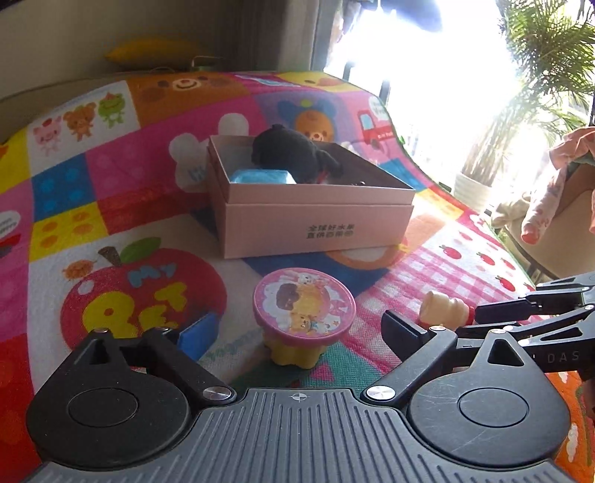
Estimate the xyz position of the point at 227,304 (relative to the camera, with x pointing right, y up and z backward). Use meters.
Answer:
(-0.051, -0.044, -0.193)

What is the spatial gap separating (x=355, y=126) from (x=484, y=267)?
1.252ft

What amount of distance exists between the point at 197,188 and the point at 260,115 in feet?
0.56

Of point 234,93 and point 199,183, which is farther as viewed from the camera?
point 234,93

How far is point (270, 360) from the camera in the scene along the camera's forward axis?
158 mm

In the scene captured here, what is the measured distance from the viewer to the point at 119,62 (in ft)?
2.17

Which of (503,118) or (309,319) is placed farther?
(503,118)

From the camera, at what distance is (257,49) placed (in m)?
0.72

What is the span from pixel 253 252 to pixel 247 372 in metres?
0.12

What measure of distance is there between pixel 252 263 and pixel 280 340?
11.9cm

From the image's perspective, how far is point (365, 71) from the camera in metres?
2.55

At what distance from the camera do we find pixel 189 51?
75.1cm

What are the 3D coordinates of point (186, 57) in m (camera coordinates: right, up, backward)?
(-0.393, 0.653, -0.752)

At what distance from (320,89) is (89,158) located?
459mm

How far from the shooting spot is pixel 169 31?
0.83m

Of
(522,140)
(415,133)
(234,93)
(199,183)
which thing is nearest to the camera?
(199,183)

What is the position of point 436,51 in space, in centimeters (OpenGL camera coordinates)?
(112.2, 156.6, -165.5)

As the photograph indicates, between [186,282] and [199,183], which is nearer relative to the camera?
[186,282]

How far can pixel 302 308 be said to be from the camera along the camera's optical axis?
0.14m

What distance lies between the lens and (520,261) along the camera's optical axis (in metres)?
0.80

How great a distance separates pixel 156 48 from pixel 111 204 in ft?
2.61

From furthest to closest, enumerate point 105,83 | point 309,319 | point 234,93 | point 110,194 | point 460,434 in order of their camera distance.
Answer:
point 105,83
point 234,93
point 110,194
point 309,319
point 460,434

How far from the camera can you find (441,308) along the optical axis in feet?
0.61
